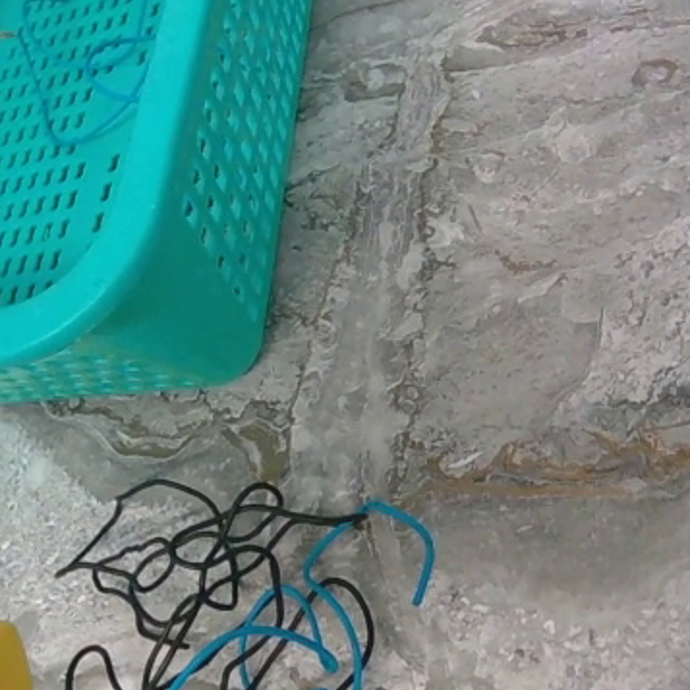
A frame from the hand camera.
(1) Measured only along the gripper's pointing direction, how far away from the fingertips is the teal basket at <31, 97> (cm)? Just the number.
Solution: 31.8
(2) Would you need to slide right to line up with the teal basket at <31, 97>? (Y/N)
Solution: N
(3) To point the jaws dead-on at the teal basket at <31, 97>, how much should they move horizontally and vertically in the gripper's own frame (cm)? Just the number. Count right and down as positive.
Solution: -17.4, -3.4
